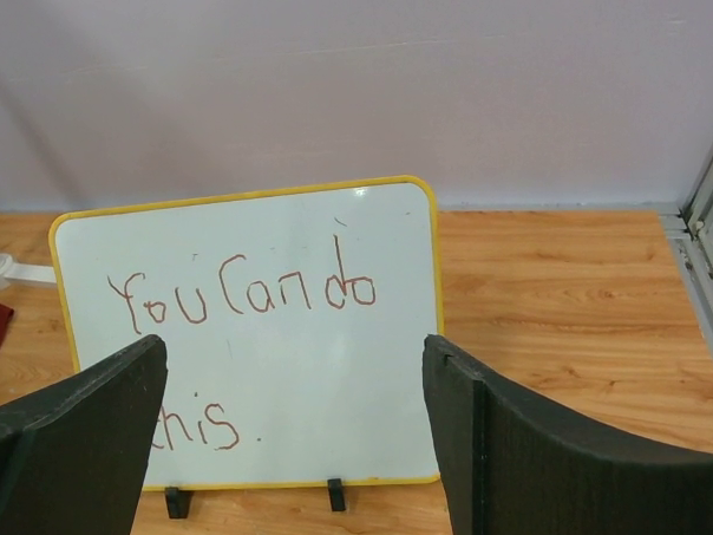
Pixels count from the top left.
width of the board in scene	0.342 m.
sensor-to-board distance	0.443 m.
